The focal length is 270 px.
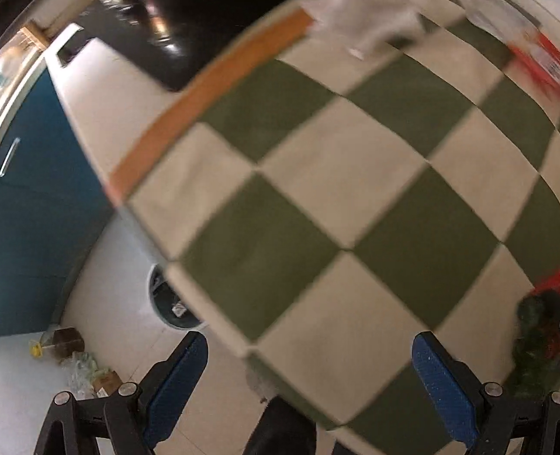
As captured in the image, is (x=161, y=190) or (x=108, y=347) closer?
(x=161, y=190)

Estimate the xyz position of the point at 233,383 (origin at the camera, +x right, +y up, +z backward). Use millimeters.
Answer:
(-198, -605, -895)

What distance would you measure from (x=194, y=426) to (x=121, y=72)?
1.27 m

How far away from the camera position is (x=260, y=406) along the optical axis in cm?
86.0

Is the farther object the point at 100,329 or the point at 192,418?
the point at 100,329

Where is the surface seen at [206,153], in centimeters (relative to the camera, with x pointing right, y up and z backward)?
(-5.4, 5.5, -18.4)

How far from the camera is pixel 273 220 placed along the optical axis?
174 mm

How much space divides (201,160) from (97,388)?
133.0 cm

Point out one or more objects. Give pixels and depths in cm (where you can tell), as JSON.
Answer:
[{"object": "black hob", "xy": [185, 20]}, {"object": "crumpled white tissue", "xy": [367, 12]}, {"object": "trash bin", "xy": [168, 302], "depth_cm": 81.0}, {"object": "red-and-white wrapper", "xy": [553, 68]}, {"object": "green bag", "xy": [531, 354]}]

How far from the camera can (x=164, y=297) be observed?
806 millimetres

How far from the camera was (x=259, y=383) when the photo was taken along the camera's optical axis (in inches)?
34.18

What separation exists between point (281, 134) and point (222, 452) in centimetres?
129.0

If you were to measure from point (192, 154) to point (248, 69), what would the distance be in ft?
0.28

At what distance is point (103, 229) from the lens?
1.13m

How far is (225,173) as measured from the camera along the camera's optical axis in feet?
0.59

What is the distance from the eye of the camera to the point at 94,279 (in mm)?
1113

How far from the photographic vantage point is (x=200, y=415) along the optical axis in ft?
2.94
